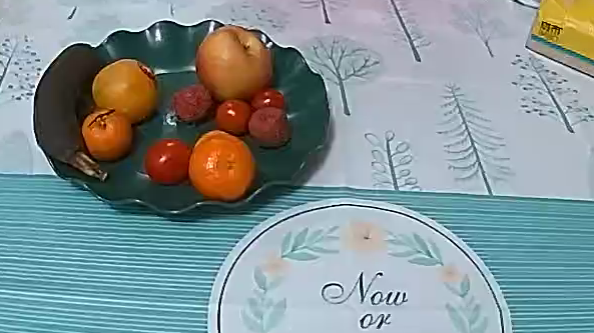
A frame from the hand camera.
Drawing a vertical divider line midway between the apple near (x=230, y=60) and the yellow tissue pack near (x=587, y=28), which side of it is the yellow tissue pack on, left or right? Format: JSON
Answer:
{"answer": "right"}
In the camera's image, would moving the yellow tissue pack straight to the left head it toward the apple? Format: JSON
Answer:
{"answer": "yes"}
